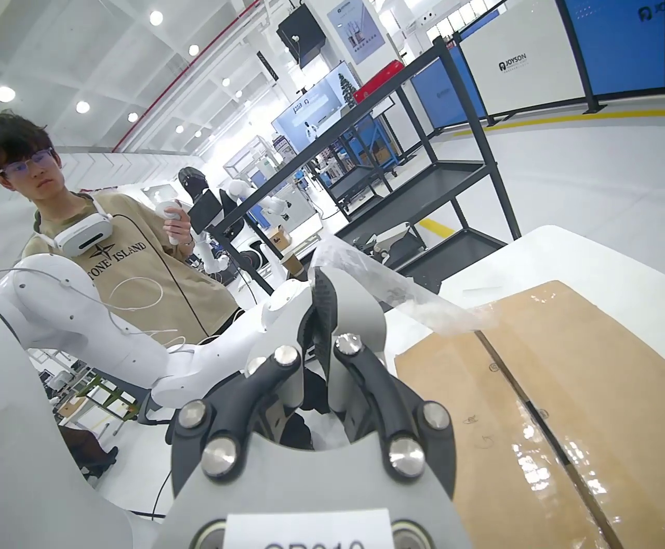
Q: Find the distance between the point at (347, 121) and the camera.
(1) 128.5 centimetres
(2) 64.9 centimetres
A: 2
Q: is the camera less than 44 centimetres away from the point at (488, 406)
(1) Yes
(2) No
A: 1
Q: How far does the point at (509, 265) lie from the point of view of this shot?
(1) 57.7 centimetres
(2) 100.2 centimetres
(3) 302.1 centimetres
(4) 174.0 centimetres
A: 1
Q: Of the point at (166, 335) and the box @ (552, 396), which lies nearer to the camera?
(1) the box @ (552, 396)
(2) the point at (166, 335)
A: 1
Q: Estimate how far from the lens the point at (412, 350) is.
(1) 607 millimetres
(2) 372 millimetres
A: 2
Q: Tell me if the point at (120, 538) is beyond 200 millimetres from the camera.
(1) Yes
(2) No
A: 1
